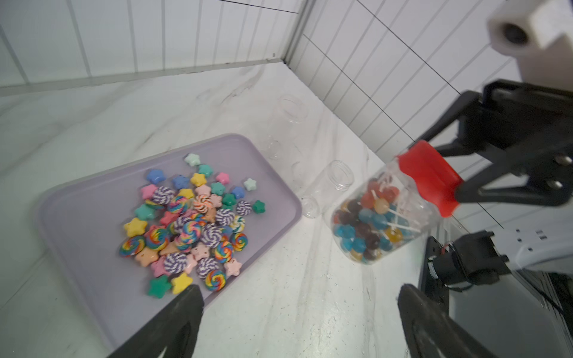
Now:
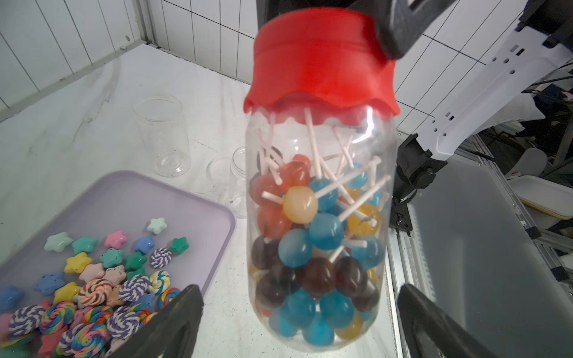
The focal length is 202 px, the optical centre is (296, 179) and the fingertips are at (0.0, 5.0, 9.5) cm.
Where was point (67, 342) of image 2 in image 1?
[178, 224]
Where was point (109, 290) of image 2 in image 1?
[210, 208]
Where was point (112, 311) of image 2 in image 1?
[206, 223]
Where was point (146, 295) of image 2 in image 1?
[228, 226]
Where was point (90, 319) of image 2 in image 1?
[194, 219]
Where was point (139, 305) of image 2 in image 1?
[224, 229]
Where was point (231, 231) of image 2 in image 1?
[295, 220]
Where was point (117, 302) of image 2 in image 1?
[211, 219]
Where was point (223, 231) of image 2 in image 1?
[289, 217]
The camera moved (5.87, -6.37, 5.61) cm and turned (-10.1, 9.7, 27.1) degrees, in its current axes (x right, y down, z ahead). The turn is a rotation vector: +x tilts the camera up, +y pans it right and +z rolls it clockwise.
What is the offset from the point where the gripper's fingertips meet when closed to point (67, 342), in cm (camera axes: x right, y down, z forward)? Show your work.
Same point in image 1: (178, 224)
Lens distortion: small
With the camera's turn undone = (178, 224) rotated by (10.1, -9.7, -27.1) degrees = (164, 251)
Parallax in x = 164 - 67 = 97 px
Pixels from centre = 164 - 296 = -132 px
Depth = (focal length · move right - pixels from centre · move ahead) / parallax = (202 · 5.87 - (-132) · 5.61) / 97 = (1185.74 - (-740.52)) / 97 = 1926.26 / 97 = 19.9 cm
Right of the camera ≈ -22.7 cm
Down from the camera ≈ 15.0 cm
Offset = (right, down, depth) - fingertips = (-22.7, 15.0, 19.9) - (0.0, 5.0, 9.5) = (-22.7, 10.0, 10.4) cm
If I closed now, would that point be between the fingertips? no
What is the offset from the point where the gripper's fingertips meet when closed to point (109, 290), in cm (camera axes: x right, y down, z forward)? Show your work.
Same point in image 1: (210, 208)
Lens distortion: small
With the camera's turn undone = (210, 208) rotated by (10.1, -9.7, -27.1) degrees = (187, 220)
Parallax in x = 187 - 109 = 78 px
Pixels from centre = 187 - 296 = -109 px
Depth = (focal length · move right - pixels from centre · move ahead) / parallax = (202 · 5.87 - (-109) · 5.61) / 78 = (1185.74 - (-611.49)) / 78 = 1797.23 / 78 = 23.0 cm
Right of the camera ≈ -21.4 cm
Down from the camera ≈ 11.8 cm
Offset = (right, down, depth) - fingertips = (-21.4, 11.8, 23.0) - (0.0, 5.0, 9.5) = (-21.4, 6.8, 13.5) cm
If I closed now, would that point be between the fingertips? no
